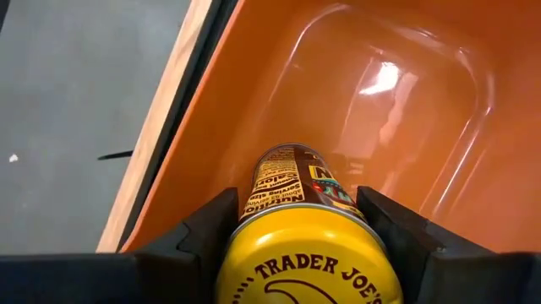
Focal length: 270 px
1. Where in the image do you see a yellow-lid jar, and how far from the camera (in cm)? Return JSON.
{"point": [301, 210], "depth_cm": 7.0}
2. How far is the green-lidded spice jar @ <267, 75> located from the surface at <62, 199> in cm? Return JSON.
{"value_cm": null}
